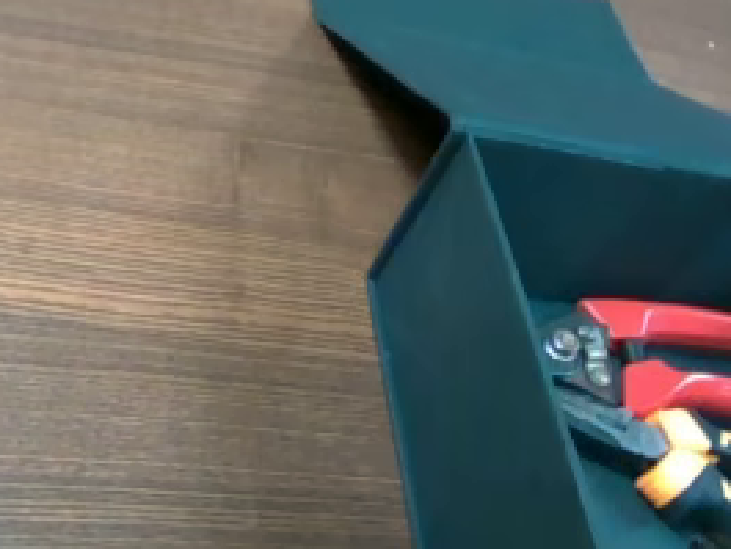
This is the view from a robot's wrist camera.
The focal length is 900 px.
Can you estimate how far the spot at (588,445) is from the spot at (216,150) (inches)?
7.0 inches.
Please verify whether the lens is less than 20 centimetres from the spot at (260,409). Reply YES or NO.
NO.
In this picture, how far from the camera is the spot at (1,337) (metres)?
0.269 metres.
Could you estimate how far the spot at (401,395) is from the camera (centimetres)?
30.6 centimetres.
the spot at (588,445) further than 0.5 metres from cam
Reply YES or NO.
NO.
